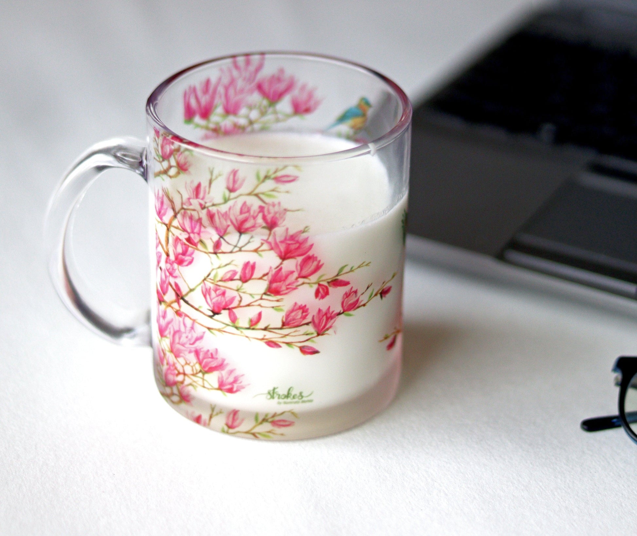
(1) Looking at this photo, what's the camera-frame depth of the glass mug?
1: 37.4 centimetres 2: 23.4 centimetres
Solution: 1
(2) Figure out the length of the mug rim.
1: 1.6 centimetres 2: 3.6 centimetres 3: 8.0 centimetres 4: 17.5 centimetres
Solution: 3
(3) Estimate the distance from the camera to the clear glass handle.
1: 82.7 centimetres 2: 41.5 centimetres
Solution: 2
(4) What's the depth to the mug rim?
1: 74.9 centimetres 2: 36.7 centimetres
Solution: 2
